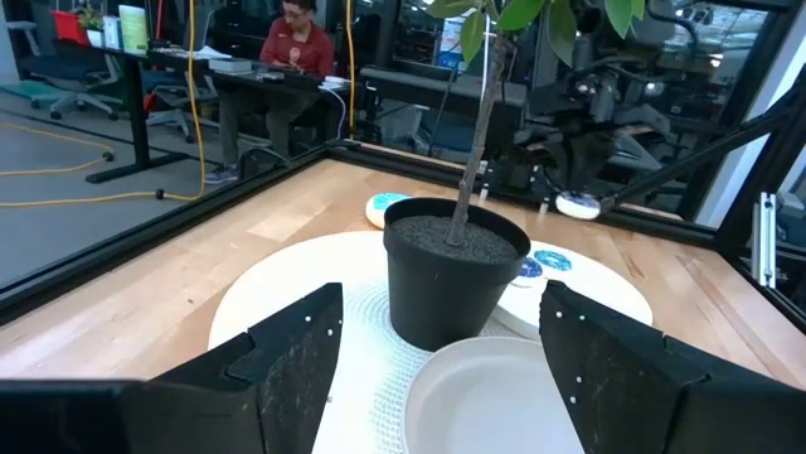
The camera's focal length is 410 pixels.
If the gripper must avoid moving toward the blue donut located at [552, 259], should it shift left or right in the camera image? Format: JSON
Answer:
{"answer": "left"}
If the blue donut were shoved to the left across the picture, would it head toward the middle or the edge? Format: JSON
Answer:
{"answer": "the middle"}
